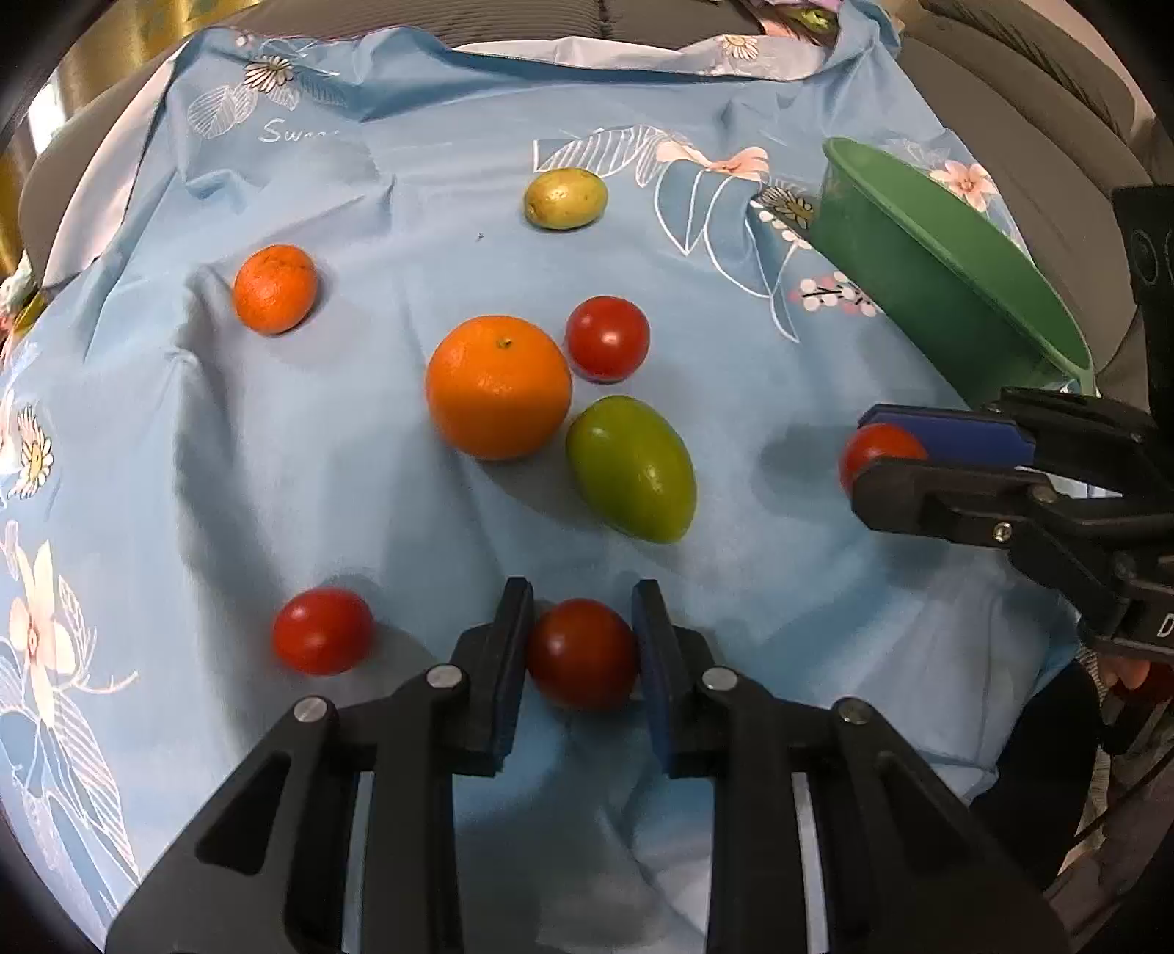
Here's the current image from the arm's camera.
Input: Supposing the image were spun a quarter turn four times, would the yellow-green fruit at 564,200 lie to the right or left of the red tomato at 323,630?
1. left 2. right
Output: 2
Input: If you nudge a selection box from the red tomato at 323,630 to the yellow-green fruit at 564,200 on this image using arrow keys, do you press left or right?
1. left 2. right
Output: 2
Input: If a function returns true when its first argument is nearer the camera, does `check(the yellow-green fruit at 564,200, the red tomato at 323,630)` return true?
1. no 2. yes
Output: 1
Input: After turning the picture upside down, would the red tomato at 323,630 end up nearer the top edge than the yellow-green fruit at 564,200?
1. no 2. yes
Output: 2
Input: Moving straight at a fixed speed, which of the yellow-green fruit at 564,200 or the small orange fruit at 499,379 would take the camera fewer seconds to touch?
1. the yellow-green fruit 2. the small orange fruit
Output: 2
